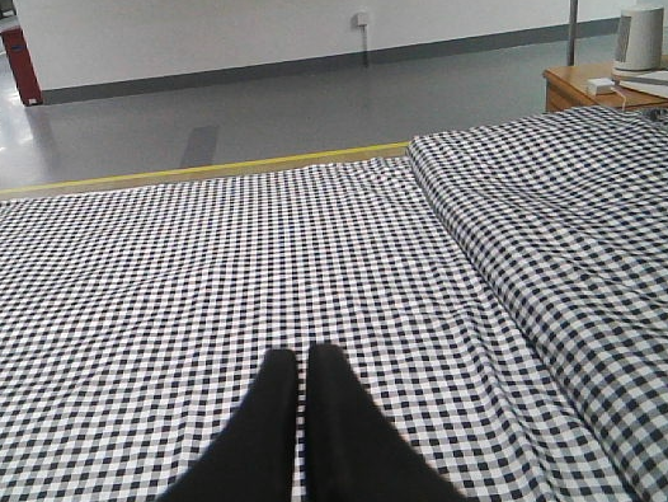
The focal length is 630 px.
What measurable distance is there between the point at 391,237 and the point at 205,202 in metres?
0.47

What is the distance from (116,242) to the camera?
1.26 m

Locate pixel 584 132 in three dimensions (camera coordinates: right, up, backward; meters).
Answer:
(0.493, 0.234, -1.270)

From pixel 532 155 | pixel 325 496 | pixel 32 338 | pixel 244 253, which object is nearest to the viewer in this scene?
pixel 325 496

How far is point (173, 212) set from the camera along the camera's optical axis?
1.36 meters

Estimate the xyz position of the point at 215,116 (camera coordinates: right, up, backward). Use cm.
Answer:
(-75.8, 86.0, -395.9)

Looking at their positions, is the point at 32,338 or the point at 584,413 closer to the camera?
the point at 584,413

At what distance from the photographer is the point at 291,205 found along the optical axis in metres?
1.32

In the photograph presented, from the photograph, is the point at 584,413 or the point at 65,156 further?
the point at 65,156

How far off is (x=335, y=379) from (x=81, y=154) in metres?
3.80

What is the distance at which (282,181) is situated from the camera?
1.46 metres

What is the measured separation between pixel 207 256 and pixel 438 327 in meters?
0.47

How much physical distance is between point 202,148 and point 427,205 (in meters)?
2.40

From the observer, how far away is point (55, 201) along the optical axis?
4.933ft

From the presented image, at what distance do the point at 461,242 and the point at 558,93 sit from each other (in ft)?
3.70

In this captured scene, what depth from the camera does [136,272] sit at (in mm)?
1132

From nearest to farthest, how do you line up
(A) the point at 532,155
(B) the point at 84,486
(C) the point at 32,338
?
(B) the point at 84,486 < (C) the point at 32,338 < (A) the point at 532,155

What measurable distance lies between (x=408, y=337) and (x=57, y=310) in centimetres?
59.0

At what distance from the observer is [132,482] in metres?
0.70

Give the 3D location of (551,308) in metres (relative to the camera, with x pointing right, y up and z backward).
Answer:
(0.268, -0.070, -0.799)

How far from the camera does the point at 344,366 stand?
0.10 metres

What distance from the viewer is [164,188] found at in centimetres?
149.7

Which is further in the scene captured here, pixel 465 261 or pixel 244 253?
pixel 244 253
